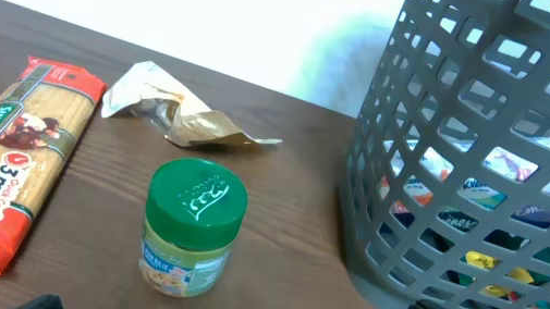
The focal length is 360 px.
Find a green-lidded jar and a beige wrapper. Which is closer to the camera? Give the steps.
Green-lidded jar: pixel (197, 196), depth ≈ 22.7 cm
Beige wrapper: pixel (147, 93), depth ≈ 40.6 cm
Depths: 22.7 < 40.6
Answer: green-lidded jar
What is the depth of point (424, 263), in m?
0.276
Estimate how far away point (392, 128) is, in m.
0.285
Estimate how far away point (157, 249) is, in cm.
22.9
